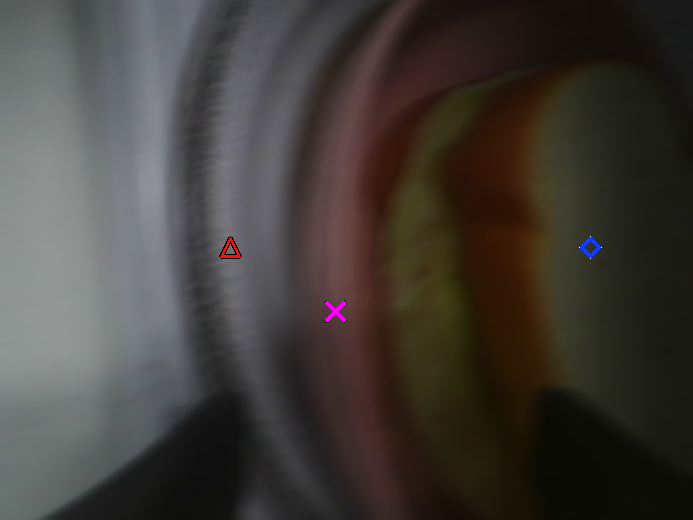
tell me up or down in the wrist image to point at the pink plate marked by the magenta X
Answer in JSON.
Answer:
{"estimate": "up"}
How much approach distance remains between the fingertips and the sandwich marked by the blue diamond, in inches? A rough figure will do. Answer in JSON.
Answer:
{"estimate_in": 2}
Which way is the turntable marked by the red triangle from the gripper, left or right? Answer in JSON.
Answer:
{"estimate": "left"}
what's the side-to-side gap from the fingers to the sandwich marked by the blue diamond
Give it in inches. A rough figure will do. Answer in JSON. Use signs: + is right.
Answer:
{"right_in": 2}
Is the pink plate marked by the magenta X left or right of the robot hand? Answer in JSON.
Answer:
{"estimate": "left"}
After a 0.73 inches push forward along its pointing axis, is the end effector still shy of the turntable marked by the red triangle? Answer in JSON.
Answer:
{"estimate": true}
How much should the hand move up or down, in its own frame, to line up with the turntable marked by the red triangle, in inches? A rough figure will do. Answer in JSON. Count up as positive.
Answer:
{"up_in": 1}
